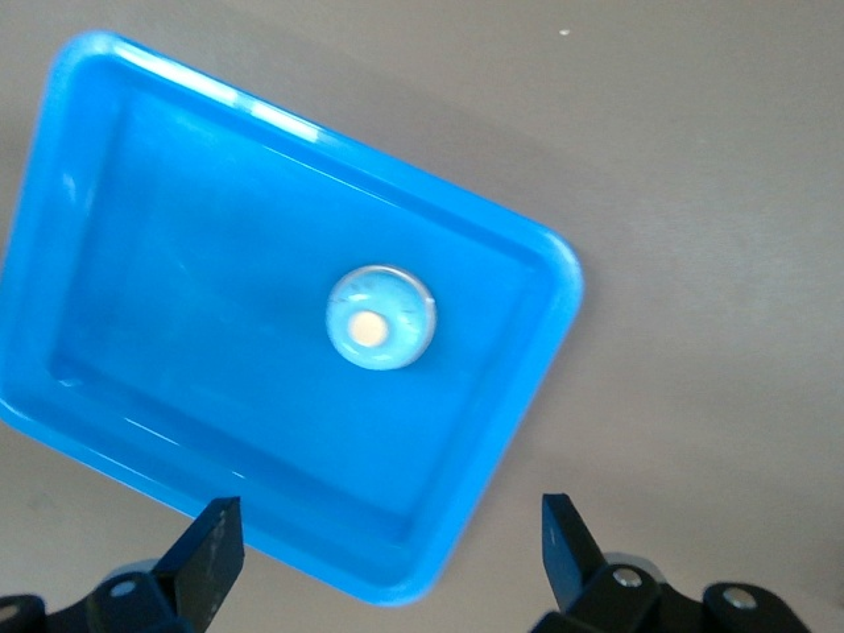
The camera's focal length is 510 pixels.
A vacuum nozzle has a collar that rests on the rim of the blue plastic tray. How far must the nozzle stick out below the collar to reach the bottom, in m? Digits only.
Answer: 0.030
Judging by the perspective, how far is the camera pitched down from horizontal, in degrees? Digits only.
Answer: 77
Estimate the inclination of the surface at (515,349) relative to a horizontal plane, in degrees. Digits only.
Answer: 67
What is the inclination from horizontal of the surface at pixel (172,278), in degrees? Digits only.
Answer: 0
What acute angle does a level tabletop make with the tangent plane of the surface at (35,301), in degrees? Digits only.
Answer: 70
